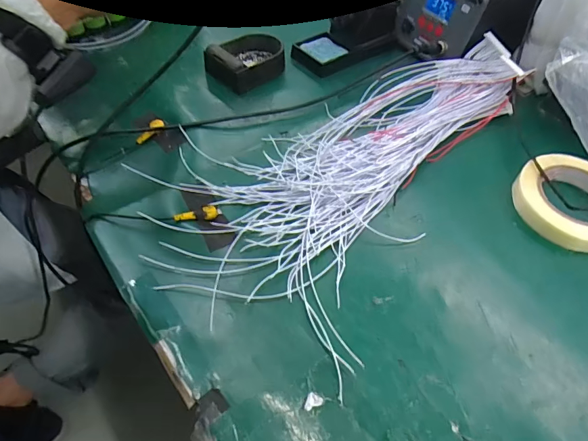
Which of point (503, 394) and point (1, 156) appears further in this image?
point (1, 156)

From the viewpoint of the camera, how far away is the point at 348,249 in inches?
15.95

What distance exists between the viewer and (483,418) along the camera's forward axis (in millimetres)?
319

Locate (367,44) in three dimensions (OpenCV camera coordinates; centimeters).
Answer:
(10.5, -25.3, 61.0)

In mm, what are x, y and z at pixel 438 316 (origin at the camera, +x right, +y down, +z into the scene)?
(126, 84, 367)

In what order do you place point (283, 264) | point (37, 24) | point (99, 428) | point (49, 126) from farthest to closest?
point (99, 428)
point (49, 126)
point (37, 24)
point (283, 264)

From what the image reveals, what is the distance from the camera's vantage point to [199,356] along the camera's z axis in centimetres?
33.6

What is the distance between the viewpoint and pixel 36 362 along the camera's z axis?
820 millimetres

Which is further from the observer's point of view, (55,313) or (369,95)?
(55,313)

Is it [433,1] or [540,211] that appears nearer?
[540,211]

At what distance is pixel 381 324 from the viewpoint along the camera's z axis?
364 mm

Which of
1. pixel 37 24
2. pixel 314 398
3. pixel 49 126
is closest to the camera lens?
pixel 314 398

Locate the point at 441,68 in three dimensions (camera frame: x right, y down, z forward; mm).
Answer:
(191, -197, 548)

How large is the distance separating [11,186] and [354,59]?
592 millimetres

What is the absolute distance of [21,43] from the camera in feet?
1.400

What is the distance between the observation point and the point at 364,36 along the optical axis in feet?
1.970

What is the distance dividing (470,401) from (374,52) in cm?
48.5

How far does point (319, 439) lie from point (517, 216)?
0.306 meters

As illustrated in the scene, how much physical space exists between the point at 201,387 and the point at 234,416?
3.3 centimetres

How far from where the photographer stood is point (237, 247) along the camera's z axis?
0.397 m

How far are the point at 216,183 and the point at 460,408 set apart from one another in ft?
0.997

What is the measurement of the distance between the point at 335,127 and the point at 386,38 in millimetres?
219

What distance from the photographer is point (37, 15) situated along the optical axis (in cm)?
41.8
